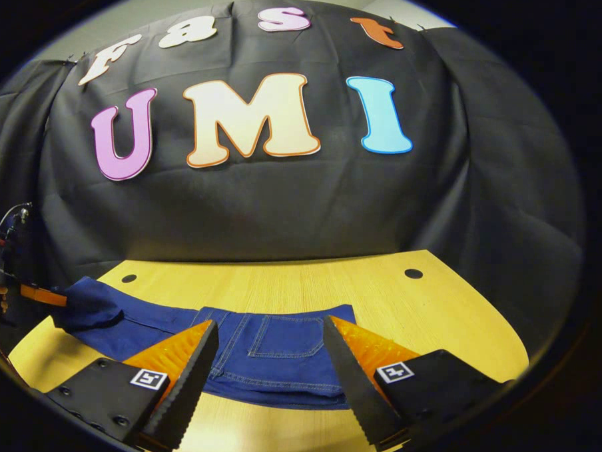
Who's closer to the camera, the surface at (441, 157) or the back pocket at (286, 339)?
I'd say the back pocket at (286, 339).
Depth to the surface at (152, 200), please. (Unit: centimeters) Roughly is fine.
It's 54 cm away.
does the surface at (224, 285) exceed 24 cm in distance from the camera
Yes
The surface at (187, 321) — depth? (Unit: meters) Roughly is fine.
Estimated at 0.35 m.
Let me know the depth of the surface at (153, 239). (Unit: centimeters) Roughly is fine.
It's 60 cm away.
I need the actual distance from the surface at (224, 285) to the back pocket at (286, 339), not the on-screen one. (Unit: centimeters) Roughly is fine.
It's about 30 cm.
